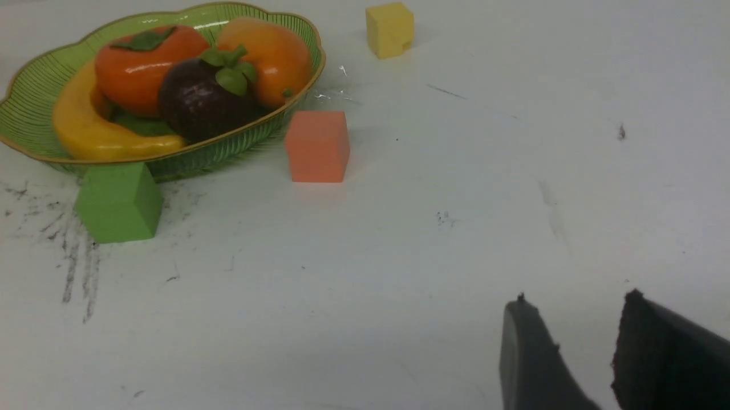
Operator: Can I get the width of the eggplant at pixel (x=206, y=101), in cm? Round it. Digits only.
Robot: 7
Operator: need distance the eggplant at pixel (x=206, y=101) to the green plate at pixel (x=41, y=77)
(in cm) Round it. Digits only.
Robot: 17
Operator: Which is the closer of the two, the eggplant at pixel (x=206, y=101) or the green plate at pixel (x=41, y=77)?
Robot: eggplant
